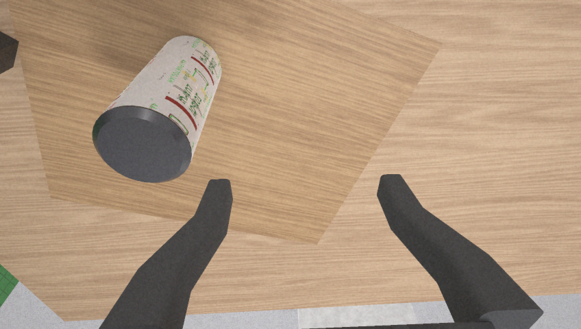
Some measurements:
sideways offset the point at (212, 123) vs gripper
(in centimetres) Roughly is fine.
8 left
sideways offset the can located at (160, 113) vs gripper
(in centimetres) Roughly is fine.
7 left
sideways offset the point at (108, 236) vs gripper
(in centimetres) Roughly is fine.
25 left
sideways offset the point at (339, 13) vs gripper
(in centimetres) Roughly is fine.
4 right
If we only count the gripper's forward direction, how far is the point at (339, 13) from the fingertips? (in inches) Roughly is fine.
7
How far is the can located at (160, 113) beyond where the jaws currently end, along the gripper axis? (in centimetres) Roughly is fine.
4
